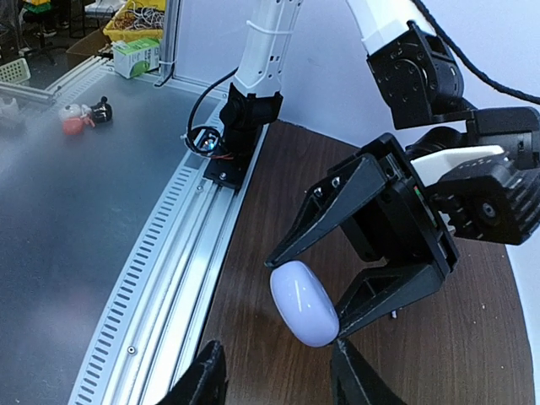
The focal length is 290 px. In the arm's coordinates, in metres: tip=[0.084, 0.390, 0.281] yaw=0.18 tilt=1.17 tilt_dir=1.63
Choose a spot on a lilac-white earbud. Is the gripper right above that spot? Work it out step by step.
Lilac-white earbud: at (305, 305)
Spot straight below the gripper: (219, 394)
Error right in the image ≈ 0.017 m
Error up in the image ≈ 0.026 m
Image right, in the arm's axes = (cos(yaw), sin(yaw)) = (cos(0.18), sin(0.18)) = (0.984, 0.179)
Image up, in the arm's axes = (-sin(yaw), cos(yaw)) = (-0.179, 0.984)
Move = error right × image right + error up × image up = 0.017 × (0.984, 0.179) + 0.026 × (-0.179, 0.984) = (0.012, 0.029) m
Target = tip + move = (0.084, 0.390) + (0.012, 0.029) = (0.096, 0.419) m
Distance to move = √(0.012² + 0.029²) = 0.031 m
Lined up (within 0.02 m)? 0.031 ≥ 0.02, so no
